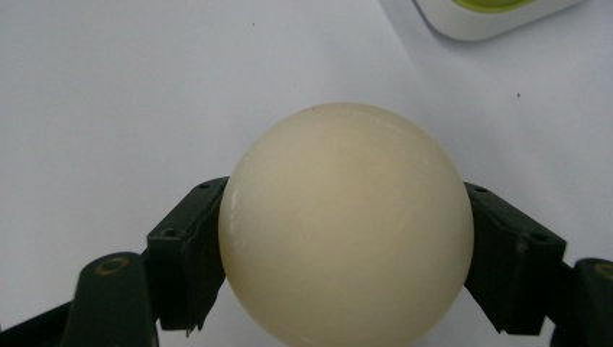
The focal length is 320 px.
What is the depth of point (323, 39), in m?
0.163
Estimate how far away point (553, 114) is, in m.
0.147
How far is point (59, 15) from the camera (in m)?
0.177
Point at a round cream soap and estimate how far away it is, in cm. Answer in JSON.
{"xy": [346, 217], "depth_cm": 7.0}
